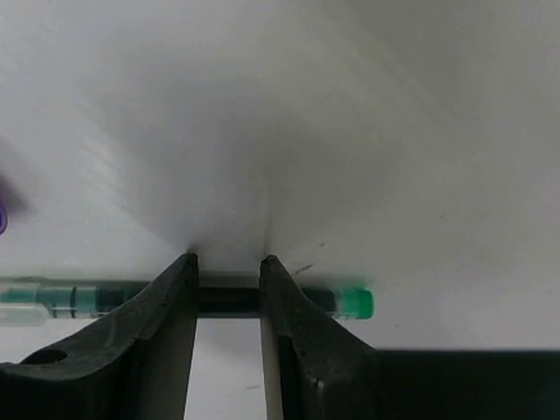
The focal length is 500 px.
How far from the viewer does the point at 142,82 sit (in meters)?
0.111

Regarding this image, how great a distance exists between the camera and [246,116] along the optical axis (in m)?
0.120

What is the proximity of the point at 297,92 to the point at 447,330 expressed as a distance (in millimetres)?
115

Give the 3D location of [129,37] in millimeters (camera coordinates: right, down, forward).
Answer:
(-32, -37, 104)

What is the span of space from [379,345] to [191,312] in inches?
3.22

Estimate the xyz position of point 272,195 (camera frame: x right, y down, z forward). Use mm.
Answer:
(-2, -4, 137)

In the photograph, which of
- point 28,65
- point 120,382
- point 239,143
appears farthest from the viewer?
point 239,143

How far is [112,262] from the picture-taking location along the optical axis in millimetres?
145

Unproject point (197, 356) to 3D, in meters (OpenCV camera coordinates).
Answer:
(-0.030, 0.053, 0.180)

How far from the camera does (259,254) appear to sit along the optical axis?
15.1cm

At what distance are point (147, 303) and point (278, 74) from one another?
58mm

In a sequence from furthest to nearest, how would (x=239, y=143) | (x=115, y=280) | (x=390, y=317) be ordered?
(x=390, y=317)
(x=115, y=280)
(x=239, y=143)

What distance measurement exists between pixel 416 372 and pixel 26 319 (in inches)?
5.86

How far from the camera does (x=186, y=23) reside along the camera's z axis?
10.4 centimetres

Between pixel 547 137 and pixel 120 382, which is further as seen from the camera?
pixel 547 137

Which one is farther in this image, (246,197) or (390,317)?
(390,317)

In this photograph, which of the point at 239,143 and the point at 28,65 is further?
the point at 239,143

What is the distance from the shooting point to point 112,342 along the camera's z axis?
81mm

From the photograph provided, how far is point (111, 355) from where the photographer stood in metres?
0.073

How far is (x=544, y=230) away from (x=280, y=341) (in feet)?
0.367

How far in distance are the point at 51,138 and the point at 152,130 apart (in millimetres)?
24

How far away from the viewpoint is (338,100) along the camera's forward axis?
121 mm

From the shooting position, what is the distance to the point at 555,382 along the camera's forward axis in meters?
0.034
